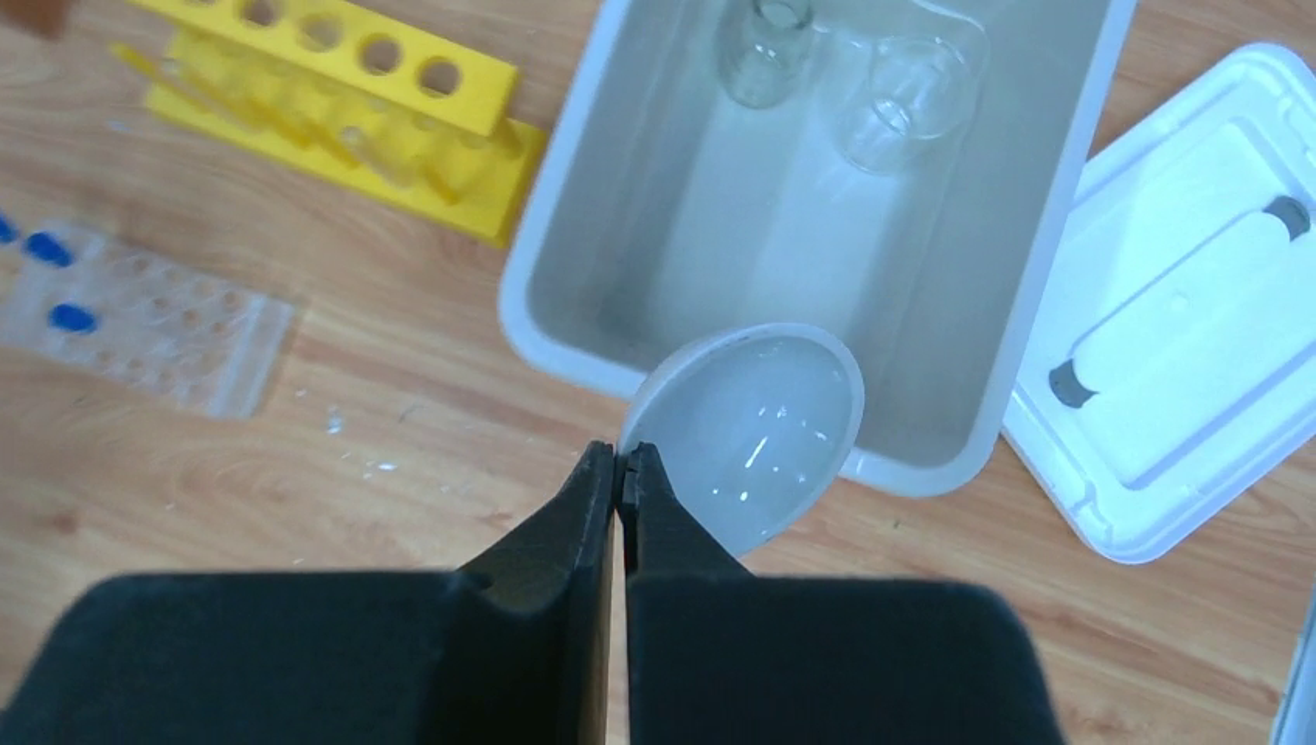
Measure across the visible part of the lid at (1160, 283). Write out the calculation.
Real size: about 27.9 cm
Edges: (1160, 107), (1160, 553)
Apparent size = 553 - 107 = 446 px
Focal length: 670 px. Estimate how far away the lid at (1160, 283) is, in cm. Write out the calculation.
Distance = focal length * real size / apparent size = 670 * 27.9 / 446 = 41.9 cm
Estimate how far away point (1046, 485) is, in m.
0.409
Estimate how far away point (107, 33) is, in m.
0.415
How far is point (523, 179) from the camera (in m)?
0.409
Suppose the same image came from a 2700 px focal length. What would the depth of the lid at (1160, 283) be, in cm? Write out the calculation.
Distance = focal length * real size / apparent size = 2700 * 27.9 / 446 = 168.9 cm
